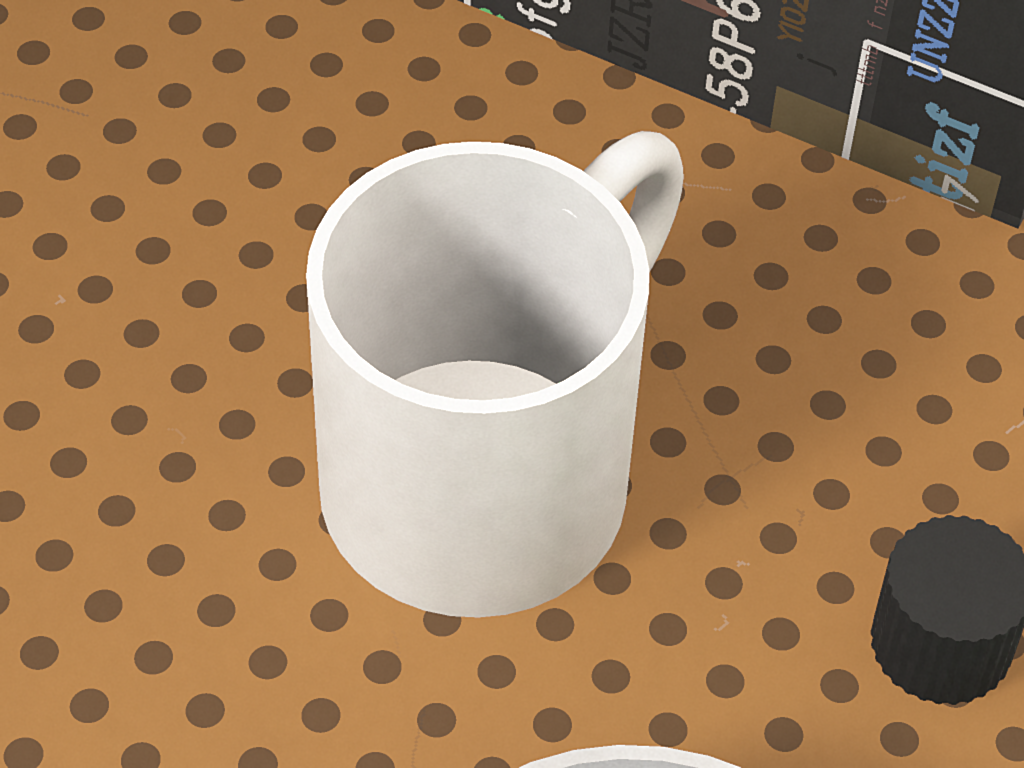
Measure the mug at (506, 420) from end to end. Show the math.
Physical size ≈ 10.1 cm
Edges: (489, 143), (518, 610)
Apparent size = sqrt((518 - 489)^2 + (610 - 143)^2) = 468 px
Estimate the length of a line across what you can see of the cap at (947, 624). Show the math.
Physical size ≈ 3.9 cm
Edges: (928, 699), (975, 519)
Apparent size = sqrt((975 - 928)^2 + (699 - 519)^2) = 186 px
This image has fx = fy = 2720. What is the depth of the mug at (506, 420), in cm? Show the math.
Depth = focal length * physical size / apparent size = 2720 * 10.1 / 468 = 58.7 cm
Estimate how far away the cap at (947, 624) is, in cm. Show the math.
Depth = focal length * physical size / apparent size = 2720 * 3.9 / 186 = 57.0 cm
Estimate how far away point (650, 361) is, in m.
0.622
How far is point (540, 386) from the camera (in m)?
0.612
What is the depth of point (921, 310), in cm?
63.3
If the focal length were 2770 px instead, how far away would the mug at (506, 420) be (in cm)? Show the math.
Depth = focal length * physical size / apparent size = 2770 * 10.1 / 468 = 59.8 cm
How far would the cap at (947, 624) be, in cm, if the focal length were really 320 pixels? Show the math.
Depth = focal length * physical size / apparent size = 320 * 3.9 / 186 = 6.7 cm
